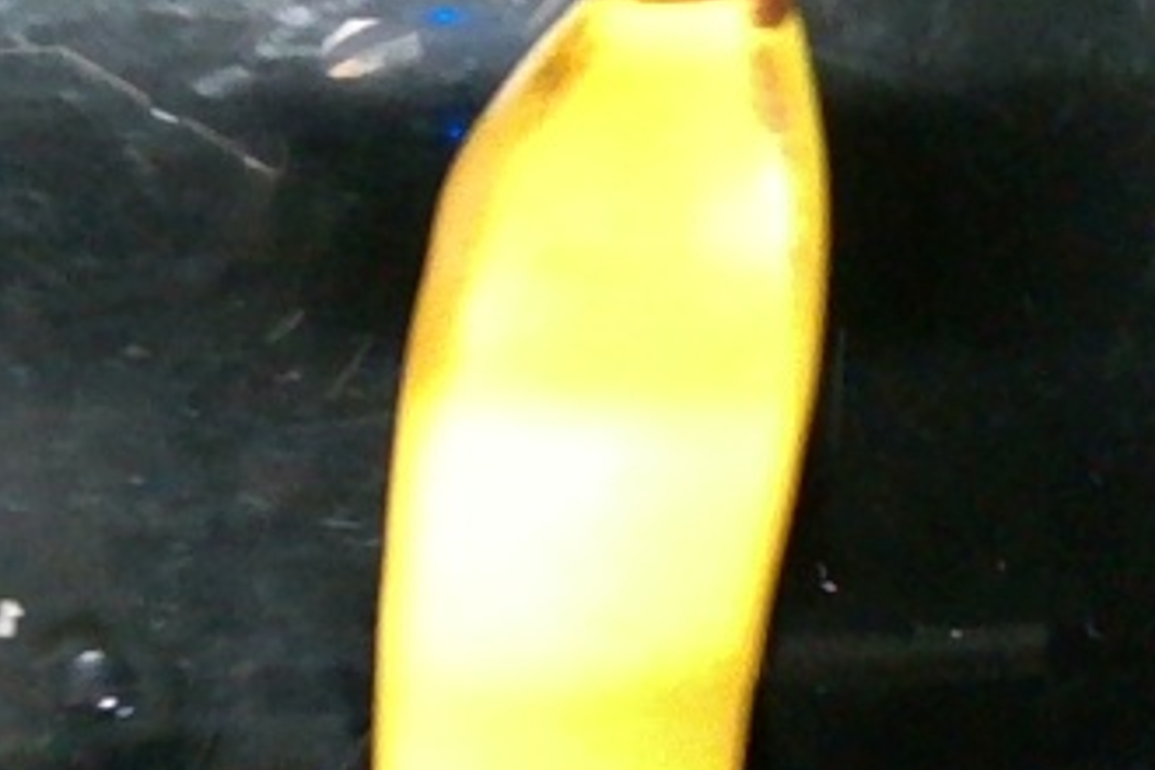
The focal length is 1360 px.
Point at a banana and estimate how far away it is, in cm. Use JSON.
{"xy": [614, 344], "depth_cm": 11.4}
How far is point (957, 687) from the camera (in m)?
0.16
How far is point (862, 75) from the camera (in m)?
0.14
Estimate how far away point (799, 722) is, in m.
0.16
